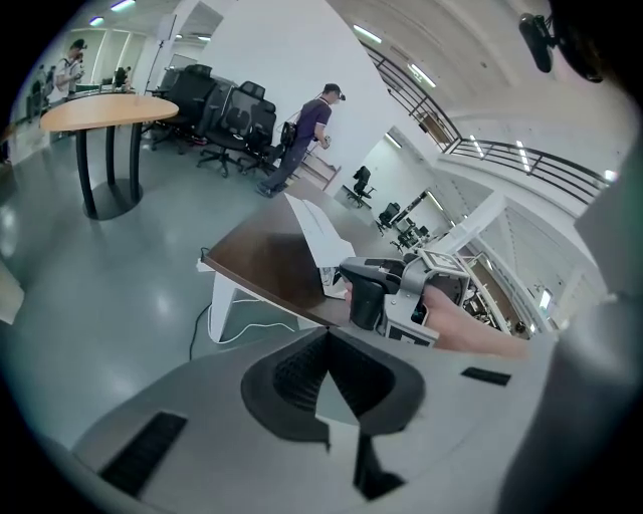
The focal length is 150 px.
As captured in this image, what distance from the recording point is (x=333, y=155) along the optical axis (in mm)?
2282

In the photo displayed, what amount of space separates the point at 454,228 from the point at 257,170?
11.544 ft

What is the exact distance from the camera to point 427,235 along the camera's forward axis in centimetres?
490.2

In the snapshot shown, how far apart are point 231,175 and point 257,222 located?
6.651ft

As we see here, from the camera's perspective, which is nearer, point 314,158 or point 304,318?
point 304,318

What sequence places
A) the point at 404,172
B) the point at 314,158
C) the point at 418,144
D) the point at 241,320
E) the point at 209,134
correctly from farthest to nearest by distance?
the point at 404,172
the point at 418,144
the point at 314,158
the point at 209,134
the point at 241,320

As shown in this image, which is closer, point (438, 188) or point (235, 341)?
point (235, 341)

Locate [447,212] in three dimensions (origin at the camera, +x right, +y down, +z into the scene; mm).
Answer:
(4511, -1553, 4569)

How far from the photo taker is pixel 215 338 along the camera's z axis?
25.17 inches

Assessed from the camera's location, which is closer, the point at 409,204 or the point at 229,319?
the point at 229,319

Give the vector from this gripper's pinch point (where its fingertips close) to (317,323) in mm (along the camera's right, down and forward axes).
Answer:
(-23, 104, 215)

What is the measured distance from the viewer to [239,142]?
1.508 metres

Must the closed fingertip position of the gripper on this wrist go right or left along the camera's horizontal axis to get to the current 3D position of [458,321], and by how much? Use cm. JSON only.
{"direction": "right", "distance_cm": 14.5}

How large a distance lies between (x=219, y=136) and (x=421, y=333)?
2.402m

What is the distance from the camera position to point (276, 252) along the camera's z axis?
1.163 feet

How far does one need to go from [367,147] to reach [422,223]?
4.150 meters

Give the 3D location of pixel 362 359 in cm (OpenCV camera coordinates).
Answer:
(2.1, 5.8, 7.2)

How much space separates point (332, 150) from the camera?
2.229 metres

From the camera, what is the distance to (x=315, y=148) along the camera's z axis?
219.3 cm

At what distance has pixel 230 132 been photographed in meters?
1.531

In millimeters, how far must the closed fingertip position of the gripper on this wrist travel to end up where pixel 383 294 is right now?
123

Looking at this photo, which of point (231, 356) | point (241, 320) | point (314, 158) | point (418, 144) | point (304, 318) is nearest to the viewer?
point (231, 356)

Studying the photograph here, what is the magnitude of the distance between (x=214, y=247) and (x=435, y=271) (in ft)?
1.204

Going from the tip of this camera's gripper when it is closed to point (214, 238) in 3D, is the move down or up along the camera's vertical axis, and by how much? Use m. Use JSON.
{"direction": "up", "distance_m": 0.187}

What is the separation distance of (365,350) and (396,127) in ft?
15.597

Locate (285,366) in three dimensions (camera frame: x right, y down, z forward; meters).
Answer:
(-0.020, 0.057, 0.065)

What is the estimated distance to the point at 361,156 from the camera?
2.306 meters
